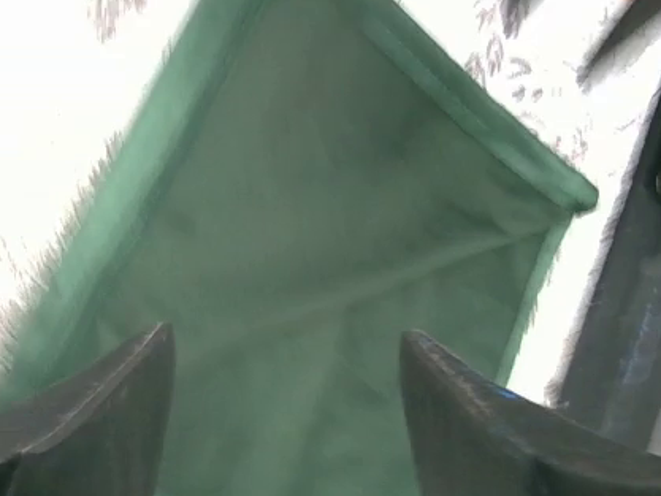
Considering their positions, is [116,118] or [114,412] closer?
[114,412]

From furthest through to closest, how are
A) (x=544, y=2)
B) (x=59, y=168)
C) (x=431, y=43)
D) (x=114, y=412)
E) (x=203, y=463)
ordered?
(x=544, y=2) > (x=431, y=43) > (x=203, y=463) > (x=59, y=168) > (x=114, y=412)

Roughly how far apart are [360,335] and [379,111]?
102 millimetres

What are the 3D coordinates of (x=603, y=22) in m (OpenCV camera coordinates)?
(0.172, -0.142, 0.406)

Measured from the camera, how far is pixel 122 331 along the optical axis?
21.7cm

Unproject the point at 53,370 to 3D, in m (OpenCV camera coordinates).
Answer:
(-0.094, 0.041, 0.204)

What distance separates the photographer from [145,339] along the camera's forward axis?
0.420ft

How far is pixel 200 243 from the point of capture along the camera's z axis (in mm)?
236

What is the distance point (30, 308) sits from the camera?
0.659 ft

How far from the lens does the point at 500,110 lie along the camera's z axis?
31.6 centimetres

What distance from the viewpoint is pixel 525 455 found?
0.248 ft

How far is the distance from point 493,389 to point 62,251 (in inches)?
6.27

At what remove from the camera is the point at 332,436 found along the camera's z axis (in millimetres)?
269

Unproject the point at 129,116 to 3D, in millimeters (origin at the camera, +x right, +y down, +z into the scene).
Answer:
(-73, -48, 224)

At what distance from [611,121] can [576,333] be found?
13.8cm

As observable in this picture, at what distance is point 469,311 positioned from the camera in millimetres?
323

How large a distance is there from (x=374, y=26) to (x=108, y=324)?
0.17m

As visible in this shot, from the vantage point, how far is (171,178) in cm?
23.2

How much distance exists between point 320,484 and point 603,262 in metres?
0.24

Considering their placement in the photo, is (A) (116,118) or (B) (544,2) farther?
(B) (544,2)

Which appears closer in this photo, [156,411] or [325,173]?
[156,411]

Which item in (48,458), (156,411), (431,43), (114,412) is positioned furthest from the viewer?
(431,43)

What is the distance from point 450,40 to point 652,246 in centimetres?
21.7
